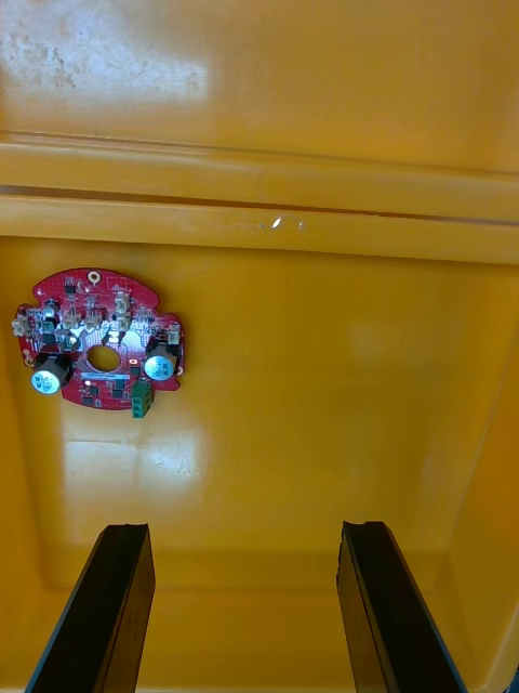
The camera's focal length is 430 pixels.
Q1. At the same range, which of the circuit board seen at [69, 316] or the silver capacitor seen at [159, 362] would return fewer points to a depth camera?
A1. The silver capacitor.

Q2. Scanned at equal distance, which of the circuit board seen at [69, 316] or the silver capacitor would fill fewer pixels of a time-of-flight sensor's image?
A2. The silver capacitor.

